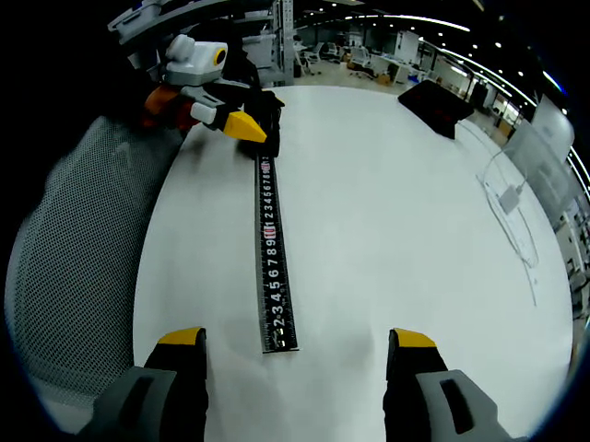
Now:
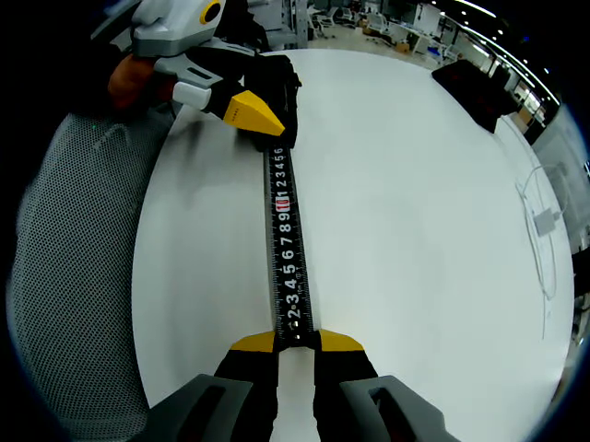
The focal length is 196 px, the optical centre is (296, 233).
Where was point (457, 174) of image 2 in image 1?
[410, 165]
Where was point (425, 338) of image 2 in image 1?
[395, 278]
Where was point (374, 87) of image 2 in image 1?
[343, 111]
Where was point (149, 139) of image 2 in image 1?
[165, 149]
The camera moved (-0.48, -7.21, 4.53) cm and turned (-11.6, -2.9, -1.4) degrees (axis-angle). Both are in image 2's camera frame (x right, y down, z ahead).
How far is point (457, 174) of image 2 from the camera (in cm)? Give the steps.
In image 1: (410, 165)
Lens distortion: too large to triangulate
Depth by eye: about 16.1 cm
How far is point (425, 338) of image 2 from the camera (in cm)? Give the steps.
In image 1: (395, 278)
Lens distortion: too large to triangulate
Depth by eye: about 11.3 cm
